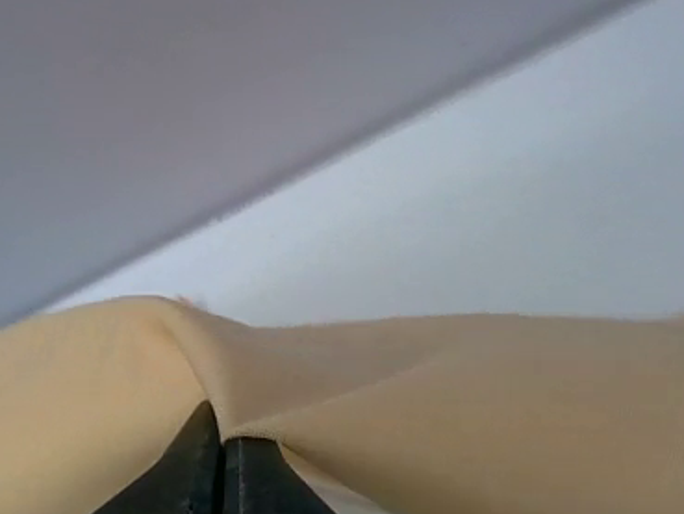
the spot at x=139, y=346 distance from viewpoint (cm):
20
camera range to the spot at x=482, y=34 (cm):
53
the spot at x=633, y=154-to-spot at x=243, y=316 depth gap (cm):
10
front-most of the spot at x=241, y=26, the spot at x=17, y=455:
spot at x=17, y=455
